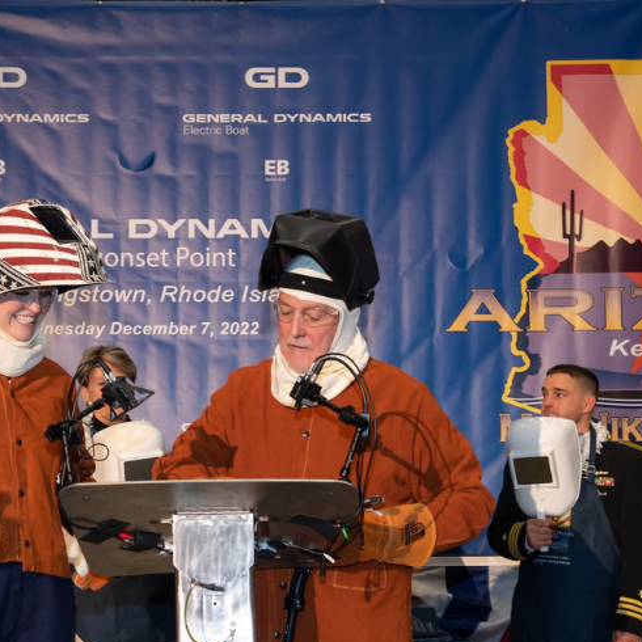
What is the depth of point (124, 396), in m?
1.989
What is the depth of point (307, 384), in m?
1.863
